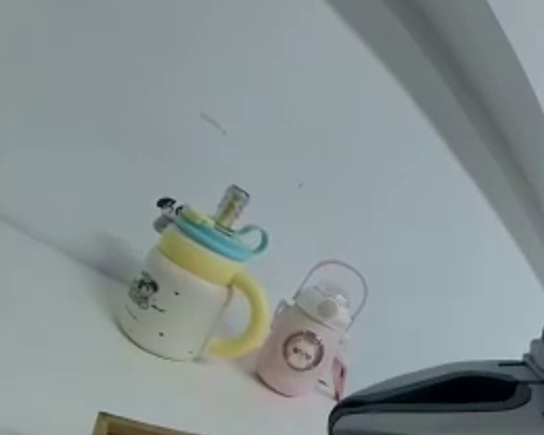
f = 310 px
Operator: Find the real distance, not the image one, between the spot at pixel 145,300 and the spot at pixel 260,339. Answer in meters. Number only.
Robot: 0.138
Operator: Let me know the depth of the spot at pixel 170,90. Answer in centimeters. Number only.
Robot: 49.6
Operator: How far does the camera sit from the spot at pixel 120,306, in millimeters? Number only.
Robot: 430
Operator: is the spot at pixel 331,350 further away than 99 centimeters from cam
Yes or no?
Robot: no
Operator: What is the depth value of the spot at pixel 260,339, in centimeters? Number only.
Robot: 36.4
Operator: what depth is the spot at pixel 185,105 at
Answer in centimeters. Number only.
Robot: 50.5
